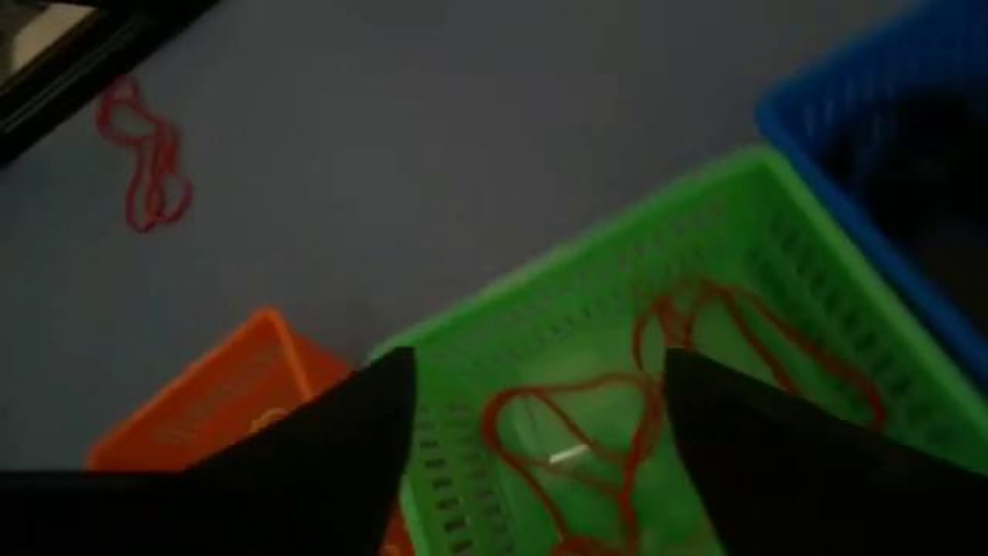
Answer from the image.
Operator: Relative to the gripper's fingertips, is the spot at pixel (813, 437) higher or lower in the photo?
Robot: In the photo, the spot at pixel (813, 437) appears lower than the gripper's fingertips.
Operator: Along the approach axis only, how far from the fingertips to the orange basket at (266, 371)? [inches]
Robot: I'd say 3.9 inches.
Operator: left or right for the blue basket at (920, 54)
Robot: Confirmed: right.
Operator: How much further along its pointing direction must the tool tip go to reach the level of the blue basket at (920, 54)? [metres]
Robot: Approx. 0.082 metres.
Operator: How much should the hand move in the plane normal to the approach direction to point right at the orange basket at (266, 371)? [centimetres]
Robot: The sideways and vertical offset from the gripper's axis to the orange basket at (266, 371) is 11.4 centimetres left and 6.0 centimetres down.
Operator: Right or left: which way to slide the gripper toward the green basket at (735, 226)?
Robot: The answer is right.
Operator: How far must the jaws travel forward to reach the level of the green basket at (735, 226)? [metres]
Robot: Approx. 0.080 metres.
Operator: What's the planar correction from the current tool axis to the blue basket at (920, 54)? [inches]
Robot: The alignment correction needed for the blue basket at (920, 54) in the gripper's frame is 4.9 inches right and 2.7 inches up.
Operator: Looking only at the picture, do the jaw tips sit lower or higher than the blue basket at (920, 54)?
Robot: In the picture, the jaw tips appear lower than the blue basket at (920, 54).
